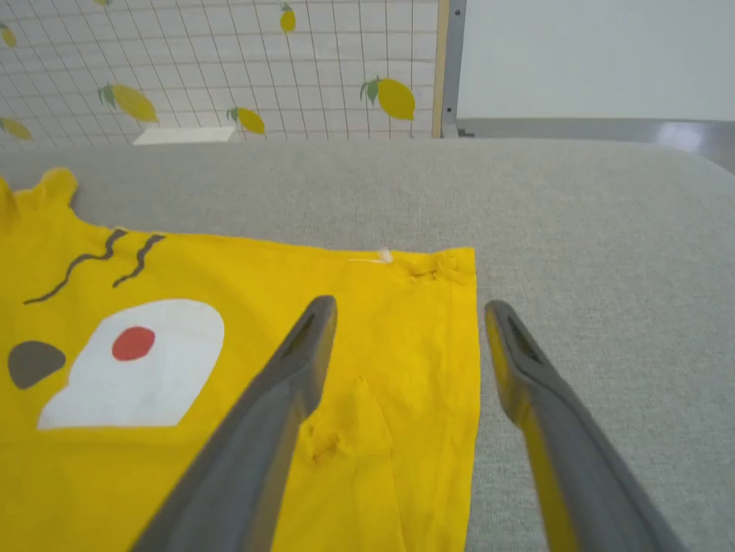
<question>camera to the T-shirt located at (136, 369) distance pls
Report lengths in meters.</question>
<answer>0.21</answer>
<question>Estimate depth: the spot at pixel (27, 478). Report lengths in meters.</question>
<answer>0.17</answer>
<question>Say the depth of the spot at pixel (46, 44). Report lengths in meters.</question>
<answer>0.79</answer>
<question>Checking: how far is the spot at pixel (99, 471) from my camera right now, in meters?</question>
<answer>0.17</answer>
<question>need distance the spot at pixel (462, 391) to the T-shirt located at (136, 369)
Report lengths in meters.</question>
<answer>0.17</answer>
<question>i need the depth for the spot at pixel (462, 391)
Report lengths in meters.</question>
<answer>0.19</answer>
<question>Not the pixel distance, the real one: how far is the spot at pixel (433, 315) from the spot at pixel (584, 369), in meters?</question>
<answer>0.09</answer>
